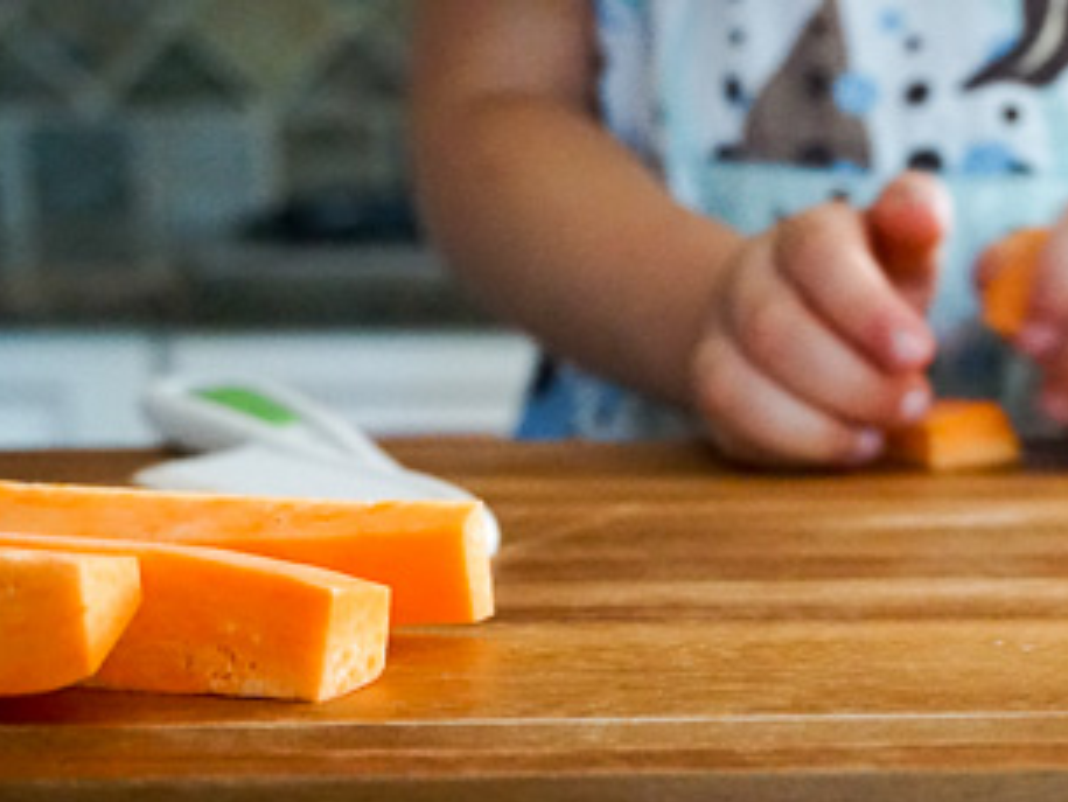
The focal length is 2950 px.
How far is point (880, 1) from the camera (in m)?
0.77
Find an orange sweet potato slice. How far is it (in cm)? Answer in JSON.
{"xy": [218, 618], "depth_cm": 47.8}
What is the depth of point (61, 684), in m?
0.47
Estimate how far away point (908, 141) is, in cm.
78.0
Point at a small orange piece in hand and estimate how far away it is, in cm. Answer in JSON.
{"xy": [1017, 309], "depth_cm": 67.4}
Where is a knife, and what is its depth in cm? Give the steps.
Position in the image: (278, 446)
Edges: (145, 411), (495, 516)
Span in the image = sqrt((495 - 145)**2 + (516 - 411)**2) = 365 px
Real span ~ 8.2 cm
Depth = focal length * real span / span in the image = 2950 * 8.2 / 365 = 66.3 cm
